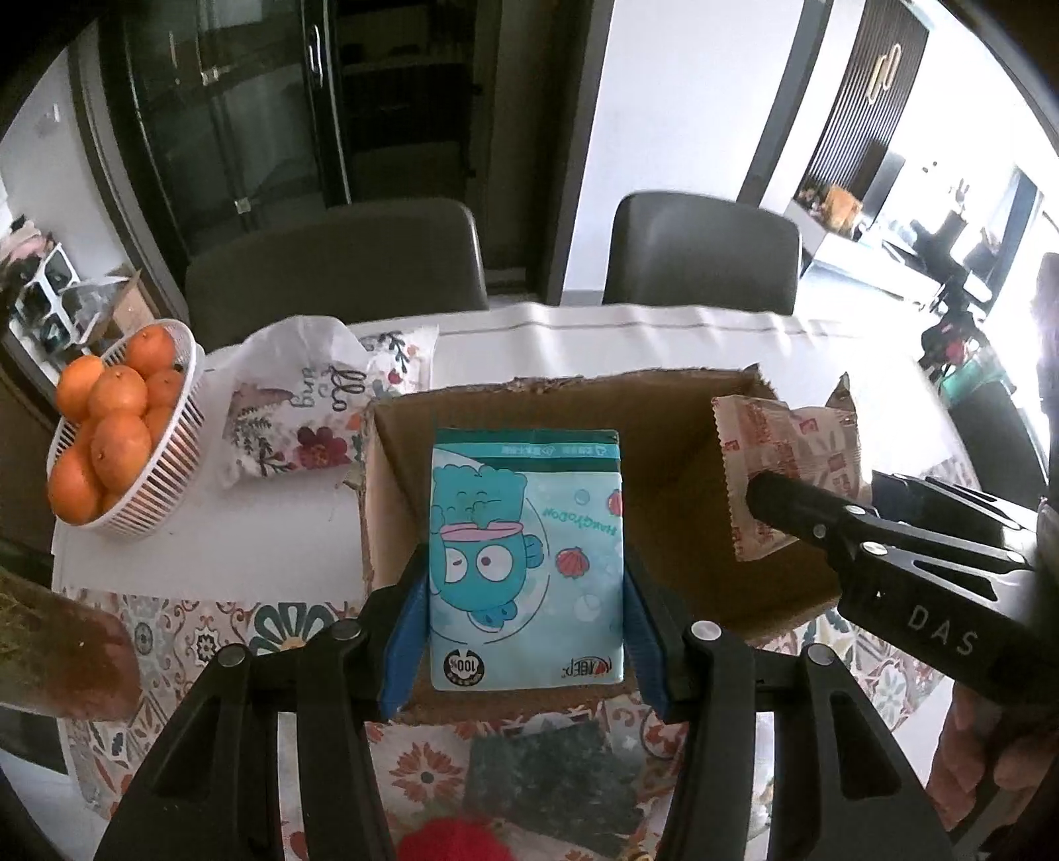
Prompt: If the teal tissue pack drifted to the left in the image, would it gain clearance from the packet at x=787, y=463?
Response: yes

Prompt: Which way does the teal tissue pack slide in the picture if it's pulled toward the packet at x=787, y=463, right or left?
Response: right

